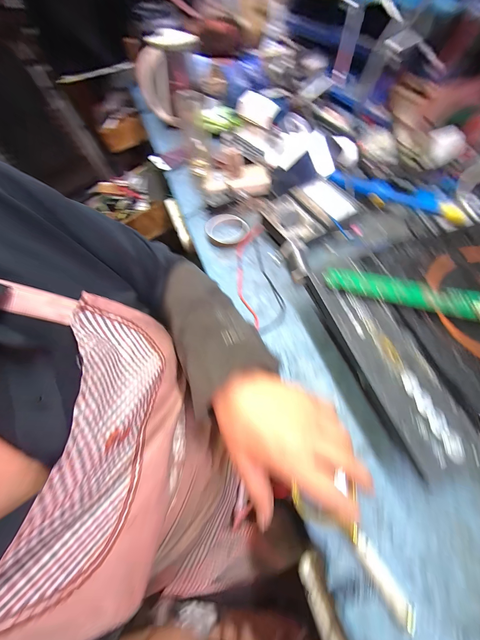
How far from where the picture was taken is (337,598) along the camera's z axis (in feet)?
0.733

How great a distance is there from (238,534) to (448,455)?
1.181 feet

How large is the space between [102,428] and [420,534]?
33.4 cm

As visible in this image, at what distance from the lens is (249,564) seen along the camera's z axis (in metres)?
0.420

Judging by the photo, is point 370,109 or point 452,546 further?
point 370,109

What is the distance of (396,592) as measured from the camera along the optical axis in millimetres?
215

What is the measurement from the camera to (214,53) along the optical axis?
0.968 m

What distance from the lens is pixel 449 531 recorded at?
9.54 inches

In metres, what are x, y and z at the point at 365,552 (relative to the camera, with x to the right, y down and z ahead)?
(0.124, 0.230, 0.230)

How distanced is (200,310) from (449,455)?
29.7 cm

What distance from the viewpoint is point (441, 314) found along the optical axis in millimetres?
285

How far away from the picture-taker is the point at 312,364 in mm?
342

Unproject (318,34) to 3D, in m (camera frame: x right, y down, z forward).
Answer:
(0.252, -0.916, 0.745)

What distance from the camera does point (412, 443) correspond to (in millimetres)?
235

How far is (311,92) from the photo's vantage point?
0.742m

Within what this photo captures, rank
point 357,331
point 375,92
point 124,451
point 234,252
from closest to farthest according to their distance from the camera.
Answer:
point 124,451, point 357,331, point 234,252, point 375,92

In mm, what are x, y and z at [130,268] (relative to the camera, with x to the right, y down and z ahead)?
(-126, -60, 267)

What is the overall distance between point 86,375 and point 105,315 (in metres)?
0.066

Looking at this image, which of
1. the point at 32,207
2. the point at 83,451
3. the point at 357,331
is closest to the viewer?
the point at 83,451

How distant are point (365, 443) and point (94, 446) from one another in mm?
296

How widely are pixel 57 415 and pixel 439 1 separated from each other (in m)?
0.753

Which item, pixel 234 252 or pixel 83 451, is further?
pixel 234 252
